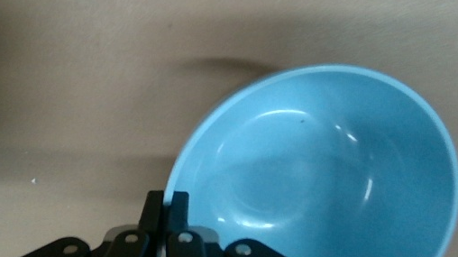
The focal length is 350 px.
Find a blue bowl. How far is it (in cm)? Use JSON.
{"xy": [325, 162], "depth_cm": 18.3}
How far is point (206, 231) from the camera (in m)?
0.13
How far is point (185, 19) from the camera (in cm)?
18.7
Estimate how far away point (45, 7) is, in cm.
18.5
